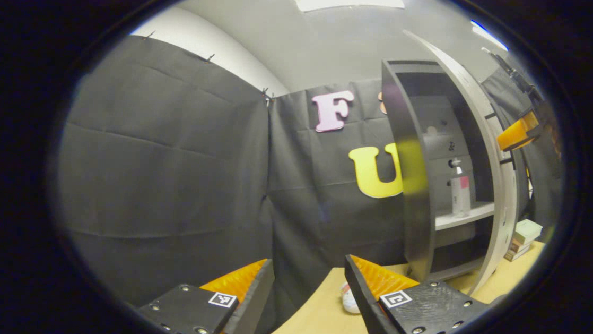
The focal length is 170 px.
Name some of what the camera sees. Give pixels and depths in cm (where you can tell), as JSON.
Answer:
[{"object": "door", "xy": [492, 156]}, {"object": "white shelf", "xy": [463, 217]}, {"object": "table", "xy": [315, 326]}, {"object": "bottle", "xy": [460, 191]}, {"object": "books", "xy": [524, 238]}, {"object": "cabinet", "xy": [415, 193], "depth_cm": 47.7}]

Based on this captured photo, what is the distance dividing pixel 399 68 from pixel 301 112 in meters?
0.83

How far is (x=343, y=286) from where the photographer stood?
1.538 ft

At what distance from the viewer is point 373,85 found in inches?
42.10

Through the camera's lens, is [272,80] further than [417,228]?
Yes

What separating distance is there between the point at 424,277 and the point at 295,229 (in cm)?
80.5

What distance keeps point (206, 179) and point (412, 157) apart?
0.87 meters

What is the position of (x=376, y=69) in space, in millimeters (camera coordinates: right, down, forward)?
(1335, -1961, 2216)

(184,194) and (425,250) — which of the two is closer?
(425,250)

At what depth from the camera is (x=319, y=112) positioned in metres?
1.15

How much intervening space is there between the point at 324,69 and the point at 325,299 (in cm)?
323.1

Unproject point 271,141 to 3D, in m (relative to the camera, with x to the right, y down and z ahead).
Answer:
(-0.182, -0.211, 1.207)

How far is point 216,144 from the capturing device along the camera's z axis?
82.7 centimetres

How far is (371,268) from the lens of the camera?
10.2 cm

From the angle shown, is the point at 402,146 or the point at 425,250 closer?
the point at 425,250

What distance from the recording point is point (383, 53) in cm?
180.0

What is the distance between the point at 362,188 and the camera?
88.6cm

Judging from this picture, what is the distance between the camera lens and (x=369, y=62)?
207.5 centimetres
